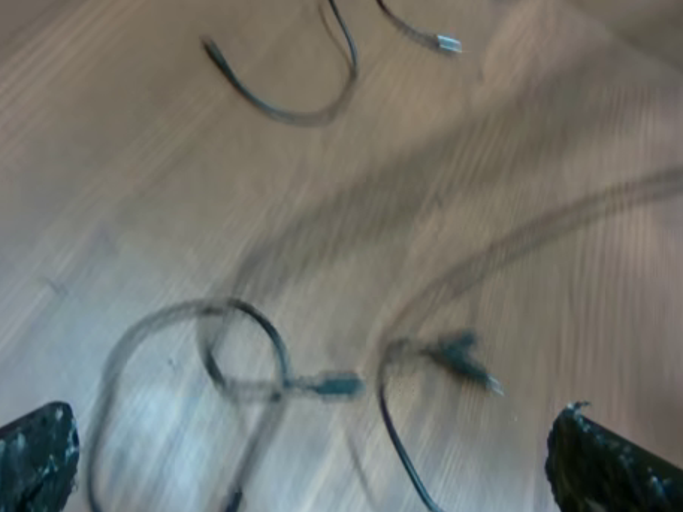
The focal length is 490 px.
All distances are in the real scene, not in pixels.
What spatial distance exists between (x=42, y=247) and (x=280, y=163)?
0.654 feet

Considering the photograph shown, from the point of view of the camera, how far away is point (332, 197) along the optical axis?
43.4 cm

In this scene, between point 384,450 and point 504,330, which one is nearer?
point 384,450

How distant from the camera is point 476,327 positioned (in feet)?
1.403

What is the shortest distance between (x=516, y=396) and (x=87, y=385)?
33.1 cm

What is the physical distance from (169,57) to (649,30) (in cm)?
66.6

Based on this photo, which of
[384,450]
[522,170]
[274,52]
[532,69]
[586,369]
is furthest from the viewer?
[532,69]

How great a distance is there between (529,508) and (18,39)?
0.561 m

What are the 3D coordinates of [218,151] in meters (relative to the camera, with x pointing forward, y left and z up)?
(0.414, 0.106, 0.090)

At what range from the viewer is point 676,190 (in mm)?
609

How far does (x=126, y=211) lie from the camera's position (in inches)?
14.37

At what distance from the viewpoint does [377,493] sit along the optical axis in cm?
34.1

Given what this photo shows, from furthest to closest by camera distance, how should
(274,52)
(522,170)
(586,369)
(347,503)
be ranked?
1. (522,170)
2. (274,52)
3. (586,369)
4. (347,503)

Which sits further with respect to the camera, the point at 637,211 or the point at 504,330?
the point at 637,211

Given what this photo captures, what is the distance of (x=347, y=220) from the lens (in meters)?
0.429

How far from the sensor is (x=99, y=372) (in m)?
0.313

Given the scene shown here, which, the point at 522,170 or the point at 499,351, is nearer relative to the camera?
the point at 499,351

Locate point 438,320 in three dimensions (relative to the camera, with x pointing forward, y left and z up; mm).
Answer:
(418, -82, -55)

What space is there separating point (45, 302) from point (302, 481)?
213mm

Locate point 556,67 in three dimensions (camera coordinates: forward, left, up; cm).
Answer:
(63.4, -27.6, 24.2)

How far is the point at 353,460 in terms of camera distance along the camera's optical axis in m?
0.345

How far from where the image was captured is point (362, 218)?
0.435 meters

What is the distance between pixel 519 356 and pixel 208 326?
26.7 centimetres
